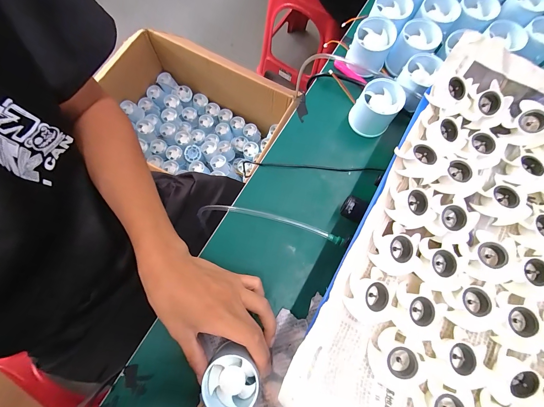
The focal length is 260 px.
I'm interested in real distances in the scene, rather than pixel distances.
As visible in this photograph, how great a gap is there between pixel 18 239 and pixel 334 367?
0.30 meters

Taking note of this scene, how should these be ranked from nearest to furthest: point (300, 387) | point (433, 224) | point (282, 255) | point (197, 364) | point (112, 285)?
point (300, 387), point (433, 224), point (197, 364), point (282, 255), point (112, 285)

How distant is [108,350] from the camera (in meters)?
0.43

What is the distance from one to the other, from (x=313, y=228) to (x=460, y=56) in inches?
9.23

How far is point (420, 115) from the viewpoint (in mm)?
257

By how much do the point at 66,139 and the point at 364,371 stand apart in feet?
1.15

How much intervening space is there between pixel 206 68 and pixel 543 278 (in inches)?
34.23

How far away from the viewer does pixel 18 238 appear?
0.23 m

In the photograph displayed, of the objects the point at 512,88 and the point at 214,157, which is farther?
the point at 214,157

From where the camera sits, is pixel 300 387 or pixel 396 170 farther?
pixel 396 170

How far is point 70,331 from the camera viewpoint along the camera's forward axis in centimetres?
37.3

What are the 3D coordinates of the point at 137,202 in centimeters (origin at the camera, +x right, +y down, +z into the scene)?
(-14.9, -0.1, 29.0)

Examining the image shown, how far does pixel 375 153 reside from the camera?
357mm

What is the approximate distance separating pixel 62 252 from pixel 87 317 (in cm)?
15.6

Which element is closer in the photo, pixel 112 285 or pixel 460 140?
pixel 460 140

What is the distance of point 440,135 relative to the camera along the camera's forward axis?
0.824 ft

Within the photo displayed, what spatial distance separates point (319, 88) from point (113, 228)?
13.83 inches

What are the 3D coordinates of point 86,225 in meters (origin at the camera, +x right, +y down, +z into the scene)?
(-0.223, 0.026, 0.311)

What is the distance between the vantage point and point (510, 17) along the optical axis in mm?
356

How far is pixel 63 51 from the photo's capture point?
0.25 metres

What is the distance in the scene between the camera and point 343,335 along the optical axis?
0.698ft

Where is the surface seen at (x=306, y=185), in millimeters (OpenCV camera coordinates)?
(45, -24, 337)

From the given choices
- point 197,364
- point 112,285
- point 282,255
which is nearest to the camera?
point 197,364
